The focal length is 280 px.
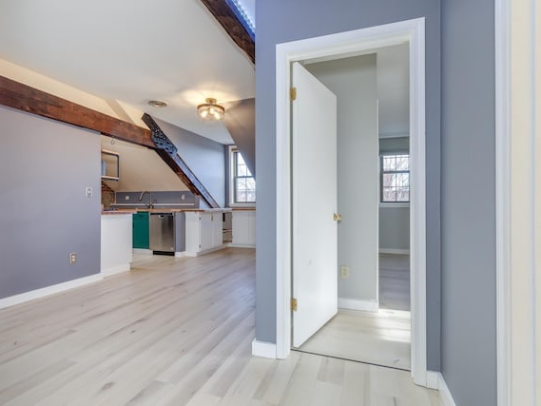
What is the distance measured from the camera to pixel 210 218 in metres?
5.81

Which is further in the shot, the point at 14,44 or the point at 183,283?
the point at 183,283

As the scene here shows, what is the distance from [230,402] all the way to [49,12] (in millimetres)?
3010

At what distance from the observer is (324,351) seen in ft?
6.21

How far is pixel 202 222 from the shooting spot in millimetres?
5484

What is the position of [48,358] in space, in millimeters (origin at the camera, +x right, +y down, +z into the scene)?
(-1445, 1014, 1845)

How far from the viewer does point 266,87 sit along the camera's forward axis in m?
1.83

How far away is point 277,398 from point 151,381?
724 mm

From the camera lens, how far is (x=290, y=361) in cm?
177

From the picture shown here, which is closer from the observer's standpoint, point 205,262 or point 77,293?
point 77,293

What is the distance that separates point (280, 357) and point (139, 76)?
10.8 feet

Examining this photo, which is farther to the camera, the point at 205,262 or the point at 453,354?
the point at 205,262

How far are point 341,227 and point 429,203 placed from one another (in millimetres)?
1308

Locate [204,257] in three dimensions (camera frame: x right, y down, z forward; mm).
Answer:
(-1241, 1029, 5298)

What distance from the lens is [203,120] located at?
16.3 feet

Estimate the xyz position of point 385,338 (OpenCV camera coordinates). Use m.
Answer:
(0.87, 1.03, 2.06)

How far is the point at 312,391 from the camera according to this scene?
4.88 ft

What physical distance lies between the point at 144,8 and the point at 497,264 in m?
2.69

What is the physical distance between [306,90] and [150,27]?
1.48 m

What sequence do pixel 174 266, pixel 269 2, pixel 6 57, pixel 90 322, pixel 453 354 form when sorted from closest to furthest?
pixel 453 354 → pixel 269 2 → pixel 90 322 → pixel 6 57 → pixel 174 266

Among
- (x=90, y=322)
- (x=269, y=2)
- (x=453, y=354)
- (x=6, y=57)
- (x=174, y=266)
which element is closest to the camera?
(x=453, y=354)

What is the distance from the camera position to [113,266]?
13.4ft

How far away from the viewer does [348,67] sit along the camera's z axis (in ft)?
8.87
